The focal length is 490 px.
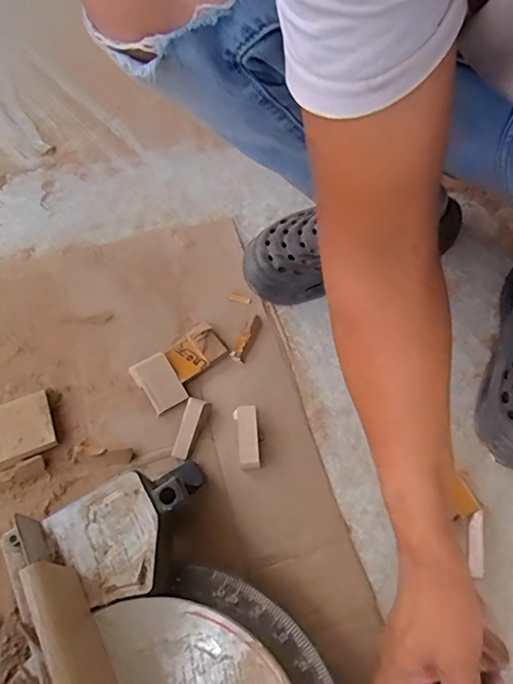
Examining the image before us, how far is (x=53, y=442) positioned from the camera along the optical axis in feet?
1.783

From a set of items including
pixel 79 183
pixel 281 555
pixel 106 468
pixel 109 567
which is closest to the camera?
pixel 109 567

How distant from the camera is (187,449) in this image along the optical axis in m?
0.536

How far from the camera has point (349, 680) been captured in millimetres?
420

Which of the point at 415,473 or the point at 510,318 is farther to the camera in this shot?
the point at 510,318

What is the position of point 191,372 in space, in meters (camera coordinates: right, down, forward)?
(-0.077, 0.037, 0.583)

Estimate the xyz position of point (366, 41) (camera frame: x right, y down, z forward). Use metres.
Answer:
(0.051, -0.139, 0.226)

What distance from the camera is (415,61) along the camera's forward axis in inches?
9.27

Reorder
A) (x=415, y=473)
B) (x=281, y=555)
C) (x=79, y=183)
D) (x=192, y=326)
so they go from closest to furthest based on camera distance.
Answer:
1. (x=415, y=473)
2. (x=281, y=555)
3. (x=192, y=326)
4. (x=79, y=183)

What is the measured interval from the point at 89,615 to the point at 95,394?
9.94 inches

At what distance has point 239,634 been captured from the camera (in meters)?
0.385

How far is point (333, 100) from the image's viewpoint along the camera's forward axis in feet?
0.838

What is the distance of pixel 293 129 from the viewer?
15.23 inches

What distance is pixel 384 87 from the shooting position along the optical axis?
243mm

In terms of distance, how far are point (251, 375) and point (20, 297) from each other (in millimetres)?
318

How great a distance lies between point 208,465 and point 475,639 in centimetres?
28.9

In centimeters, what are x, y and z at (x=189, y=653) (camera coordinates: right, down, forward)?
(-5.2, 24.2, 38.0)

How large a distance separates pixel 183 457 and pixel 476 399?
0.339m

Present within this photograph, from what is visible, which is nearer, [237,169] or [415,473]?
[415,473]

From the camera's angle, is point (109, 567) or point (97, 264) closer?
point (109, 567)

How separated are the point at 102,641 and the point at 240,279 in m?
0.433

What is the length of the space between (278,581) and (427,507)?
0.615 ft

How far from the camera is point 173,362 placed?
59.2 cm
